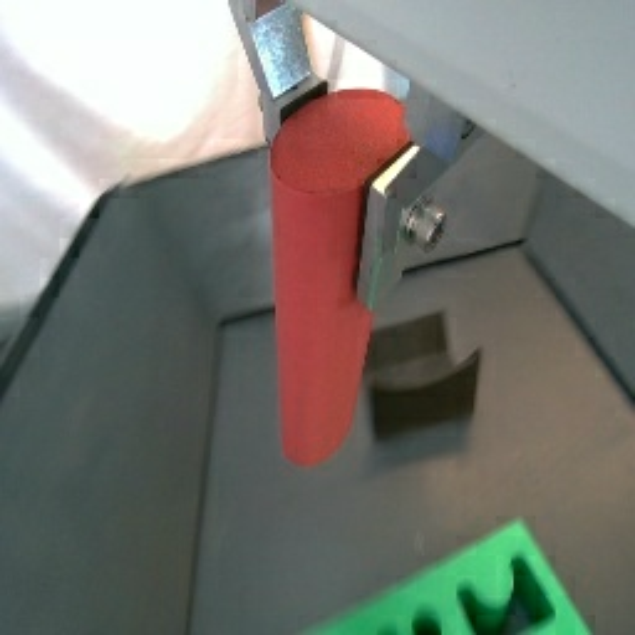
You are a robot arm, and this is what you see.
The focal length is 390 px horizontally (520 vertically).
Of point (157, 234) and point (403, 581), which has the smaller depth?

point (403, 581)

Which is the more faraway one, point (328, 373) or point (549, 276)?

point (549, 276)

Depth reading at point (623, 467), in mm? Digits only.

385

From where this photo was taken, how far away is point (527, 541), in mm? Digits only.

315

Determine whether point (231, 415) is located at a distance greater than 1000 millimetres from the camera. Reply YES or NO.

NO

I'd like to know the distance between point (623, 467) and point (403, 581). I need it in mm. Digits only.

240

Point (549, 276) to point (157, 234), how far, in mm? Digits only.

603

